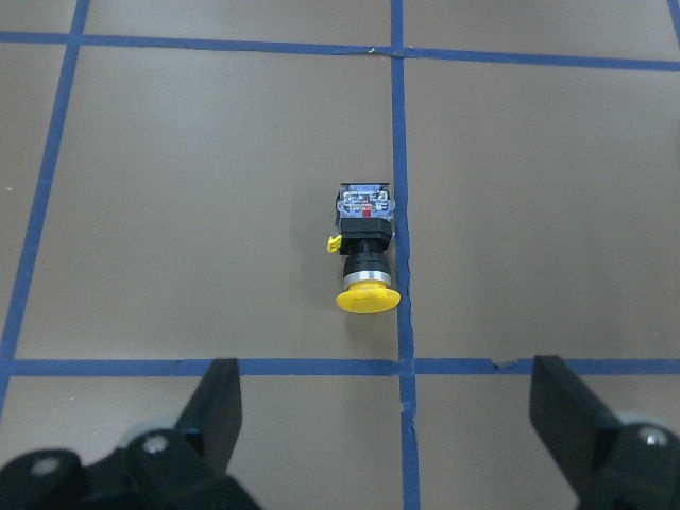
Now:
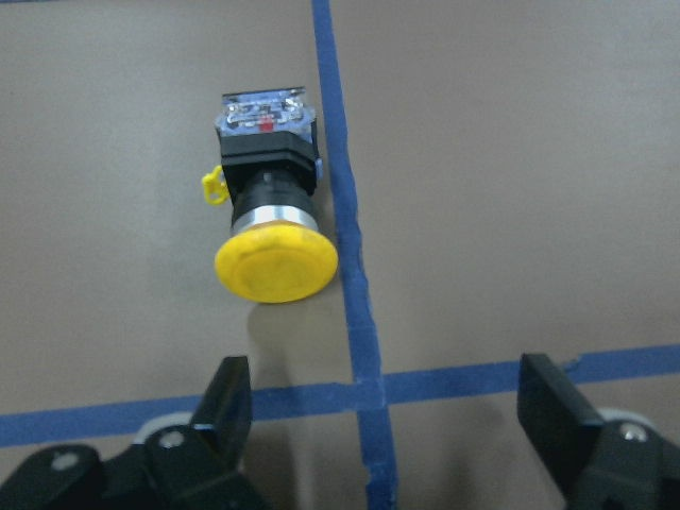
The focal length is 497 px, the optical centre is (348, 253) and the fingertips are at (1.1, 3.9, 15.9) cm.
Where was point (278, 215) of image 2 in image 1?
[373, 276]
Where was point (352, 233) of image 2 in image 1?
[405, 272]
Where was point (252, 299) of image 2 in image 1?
[350, 311]
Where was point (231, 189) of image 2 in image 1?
[344, 248]
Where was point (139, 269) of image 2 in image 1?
[284, 281]
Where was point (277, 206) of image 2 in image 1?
[372, 271]
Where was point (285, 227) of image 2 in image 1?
[376, 286]
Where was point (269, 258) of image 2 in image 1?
[367, 301]
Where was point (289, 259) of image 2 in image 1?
[376, 301]
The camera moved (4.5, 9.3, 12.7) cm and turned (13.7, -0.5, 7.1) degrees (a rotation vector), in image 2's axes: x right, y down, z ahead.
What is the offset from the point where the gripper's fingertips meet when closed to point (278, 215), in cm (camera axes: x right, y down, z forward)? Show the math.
Match in image 1: (373, 276)
Lens distortion: small
Without the rotation = (373, 276) rotated by (-13.7, 0.5, -7.1) degrees = (389, 395)
Shift in y = 395 - 215 = 180 px
Pixels from centre = 395 - 253 = 142 px
Depth = (focal length * move down - pixels from centre * move ahead) / shift = (497 * 9.3 - 142 * 12.7) / 180 = (4622.1 - 1803.4) / 180 = 2818.7 / 180 = 15.7 cm
Right of the camera = (x - centre x) * depth / focal length = (278 - 348) * 15.7 / 497 = -2.2 cm
Down from the camera = (y - centre y) * depth / focal length = (215 - 253) * 15.7 / 497 = -1.2 cm
From the fingertips = (right, down, depth) - fingertips = (-2.2, -1.2, 15.7) - (1.1, 3.9, 15.9) = (-3.3, -5.1, -0.2) cm
Between the fingers? no
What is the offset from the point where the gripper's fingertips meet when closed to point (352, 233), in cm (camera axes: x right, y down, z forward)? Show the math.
Match in image 1: (405, 272)
Lens distortion: small
Without the rotation = (405, 272) rotated by (-13.7, 0.5, -7.1) degrees = (421, 386)
Shift in y = 386 - 233 = 153 px
Pixels from centre = 386 - 253 = 133 px
Depth = (focal length * move down - pixels from centre * move ahead) / shift = (497 * 9.3 - 133 * 12.7) / 153 = (4622.1 - 1689.1) / 153 = 2933 / 153 = 19.2 cm
Right of the camera = (x - centre x) * depth / focal length = (352 - 348) * 19.2 / 497 = 0.2 cm
Down from the camera = (y - centre y) * depth / focal length = (233 - 253) * 19.2 / 497 = -0.8 cm
From the fingertips = (right, down, depth) - fingertips = (0.2, -0.8, 19.2) - (1.1, 3.9, 15.9) = (-0.9, -4.7, 3.3) cm
Between the fingers? no
